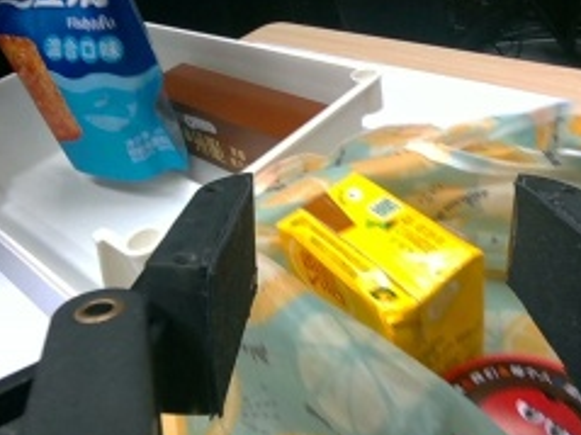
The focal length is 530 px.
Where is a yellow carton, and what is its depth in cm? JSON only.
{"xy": [387, 258], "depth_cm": 16.9}
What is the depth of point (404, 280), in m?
0.16
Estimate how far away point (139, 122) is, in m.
0.38
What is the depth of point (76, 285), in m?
0.33
